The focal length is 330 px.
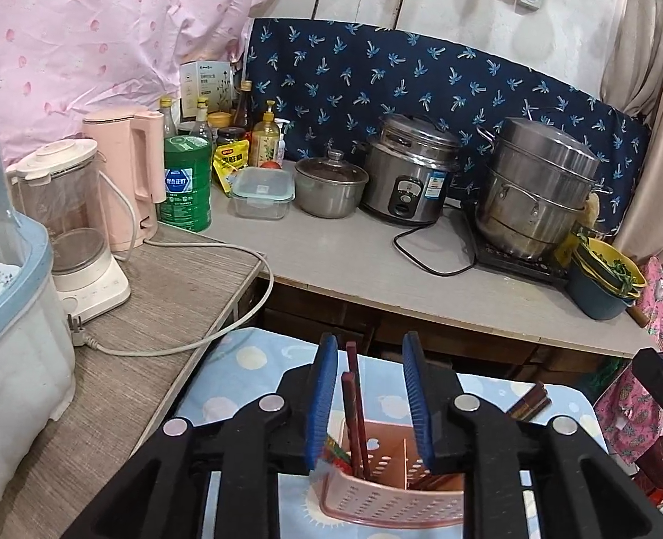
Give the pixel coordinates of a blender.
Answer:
(77, 230)

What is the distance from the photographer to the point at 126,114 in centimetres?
40.8

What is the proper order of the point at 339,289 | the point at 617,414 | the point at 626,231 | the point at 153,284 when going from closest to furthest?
the point at 153,284, the point at 339,289, the point at 617,414, the point at 626,231

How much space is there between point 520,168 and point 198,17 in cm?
90.6

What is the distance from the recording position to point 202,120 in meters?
0.717

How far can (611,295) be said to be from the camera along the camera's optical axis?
1.826 feet

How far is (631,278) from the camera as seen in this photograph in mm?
529

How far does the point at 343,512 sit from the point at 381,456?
8.3 cm

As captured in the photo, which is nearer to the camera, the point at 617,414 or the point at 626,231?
the point at 617,414

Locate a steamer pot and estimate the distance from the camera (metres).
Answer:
(538,188), 0.604 metres

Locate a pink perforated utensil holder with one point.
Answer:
(395, 490)

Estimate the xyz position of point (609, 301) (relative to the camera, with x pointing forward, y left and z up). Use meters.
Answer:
(0.568, -0.657, -0.086)

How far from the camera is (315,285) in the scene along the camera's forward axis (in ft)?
1.918

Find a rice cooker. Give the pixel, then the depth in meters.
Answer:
(411, 172), 0.743 meters

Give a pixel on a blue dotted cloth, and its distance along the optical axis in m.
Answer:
(262, 363), 0.468 m

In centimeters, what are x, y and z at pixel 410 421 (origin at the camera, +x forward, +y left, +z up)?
(41.3, -10.6, -21.4)

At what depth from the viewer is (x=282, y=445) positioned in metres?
0.070

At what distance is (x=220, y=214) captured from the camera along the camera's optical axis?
735mm

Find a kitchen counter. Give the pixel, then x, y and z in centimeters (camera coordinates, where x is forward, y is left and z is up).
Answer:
(368, 262), at (67.4, -7.7, 1.4)

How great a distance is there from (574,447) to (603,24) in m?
1.427

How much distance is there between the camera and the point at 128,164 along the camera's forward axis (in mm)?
442

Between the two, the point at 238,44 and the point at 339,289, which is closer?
the point at 339,289

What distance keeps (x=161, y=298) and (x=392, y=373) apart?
1.224ft
